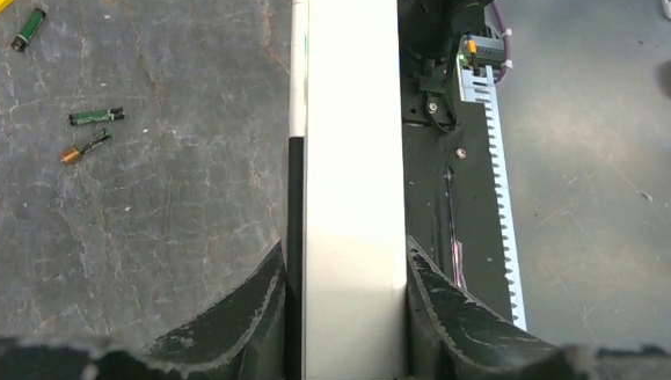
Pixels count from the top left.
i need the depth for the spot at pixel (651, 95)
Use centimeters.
59.4 cm
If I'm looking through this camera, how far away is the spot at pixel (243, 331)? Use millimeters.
80 mm
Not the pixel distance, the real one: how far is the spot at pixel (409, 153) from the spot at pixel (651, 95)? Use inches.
13.4 in
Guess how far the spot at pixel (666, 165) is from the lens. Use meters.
0.563 m
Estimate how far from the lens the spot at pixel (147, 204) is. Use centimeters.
42.3 cm
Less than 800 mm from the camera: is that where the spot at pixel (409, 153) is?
yes
